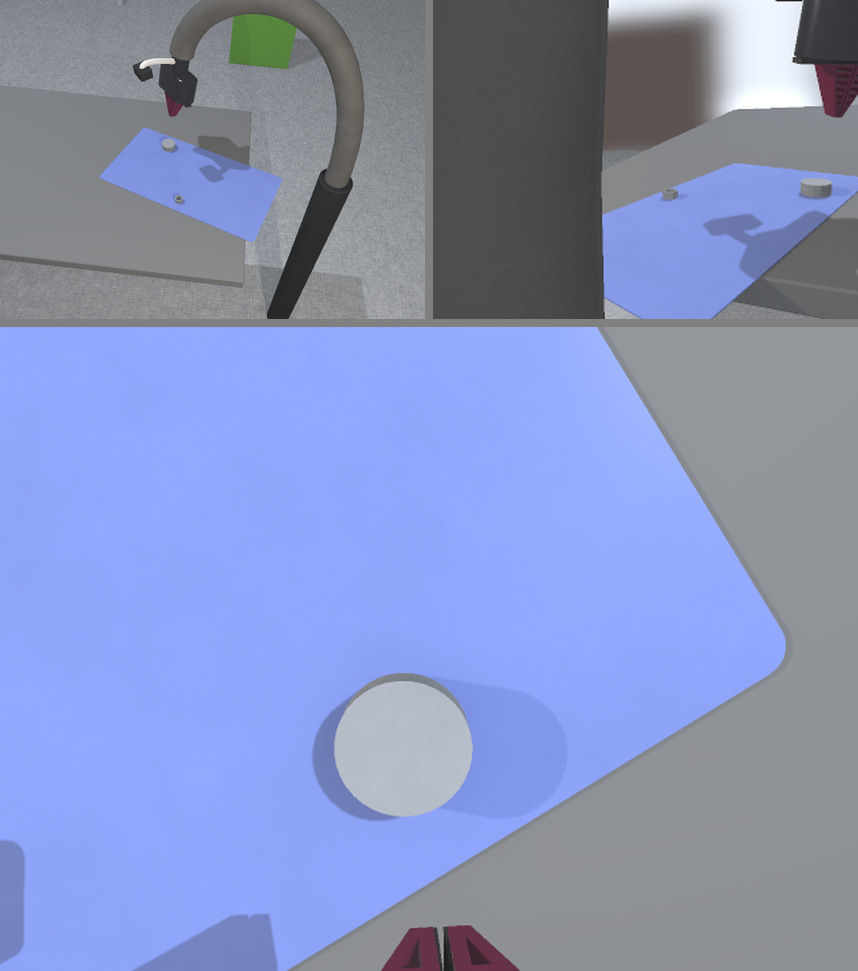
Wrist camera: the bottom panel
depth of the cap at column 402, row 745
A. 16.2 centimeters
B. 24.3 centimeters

B

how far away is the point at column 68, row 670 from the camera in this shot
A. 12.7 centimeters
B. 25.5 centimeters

B

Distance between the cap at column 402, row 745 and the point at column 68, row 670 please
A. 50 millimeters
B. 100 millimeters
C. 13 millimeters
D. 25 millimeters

B

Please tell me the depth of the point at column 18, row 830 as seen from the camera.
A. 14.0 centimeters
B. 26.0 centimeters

B

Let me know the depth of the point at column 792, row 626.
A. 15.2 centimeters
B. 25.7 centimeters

B

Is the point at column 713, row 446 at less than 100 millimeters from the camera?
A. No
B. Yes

A

